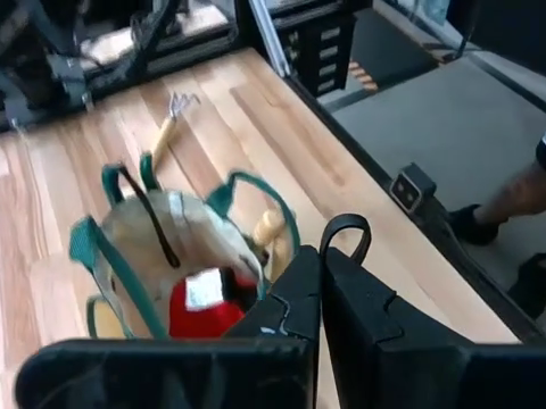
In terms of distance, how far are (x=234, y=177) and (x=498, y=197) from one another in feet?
4.026

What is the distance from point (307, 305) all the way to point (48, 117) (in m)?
0.705

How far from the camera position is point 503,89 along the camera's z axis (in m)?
2.056

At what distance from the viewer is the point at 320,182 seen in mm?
538

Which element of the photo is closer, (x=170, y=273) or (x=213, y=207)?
(x=213, y=207)

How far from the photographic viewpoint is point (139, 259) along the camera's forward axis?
0.364 metres

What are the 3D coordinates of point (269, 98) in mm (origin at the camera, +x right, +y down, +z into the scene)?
(-7, -188, 654)

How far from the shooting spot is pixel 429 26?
7.904 ft

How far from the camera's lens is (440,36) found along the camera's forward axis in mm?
2366

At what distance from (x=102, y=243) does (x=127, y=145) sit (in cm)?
32.7

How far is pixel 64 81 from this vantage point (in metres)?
0.641

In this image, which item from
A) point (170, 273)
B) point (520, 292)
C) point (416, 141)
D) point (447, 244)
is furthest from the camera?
point (416, 141)

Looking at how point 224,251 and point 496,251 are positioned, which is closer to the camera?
point 224,251

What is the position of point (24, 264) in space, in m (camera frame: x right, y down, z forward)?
(-0.322, 0.078, 0.485)

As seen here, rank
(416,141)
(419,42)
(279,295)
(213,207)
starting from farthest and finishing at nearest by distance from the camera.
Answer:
1. (419,42)
2. (416,141)
3. (213,207)
4. (279,295)

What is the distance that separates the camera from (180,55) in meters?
0.718

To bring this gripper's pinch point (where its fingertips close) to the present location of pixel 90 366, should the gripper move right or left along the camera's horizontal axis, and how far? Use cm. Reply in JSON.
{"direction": "left", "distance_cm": 3.2}

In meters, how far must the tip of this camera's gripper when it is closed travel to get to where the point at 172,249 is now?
0.301

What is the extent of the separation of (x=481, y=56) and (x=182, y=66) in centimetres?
218.4

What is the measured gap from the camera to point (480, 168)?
1716 millimetres

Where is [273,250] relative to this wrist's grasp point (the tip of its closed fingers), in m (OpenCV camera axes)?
(-0.014, 0.019, 0.202)

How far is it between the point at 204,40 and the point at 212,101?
17.2 cm

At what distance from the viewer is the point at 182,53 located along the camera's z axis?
0.721 m

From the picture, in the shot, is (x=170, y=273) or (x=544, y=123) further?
(x=544, y=123)

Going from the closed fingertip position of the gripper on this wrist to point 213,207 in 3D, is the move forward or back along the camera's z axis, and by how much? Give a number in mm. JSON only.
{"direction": "forward", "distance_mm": 217}

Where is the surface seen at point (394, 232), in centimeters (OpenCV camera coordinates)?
(16.1, 3.7, 48.4)
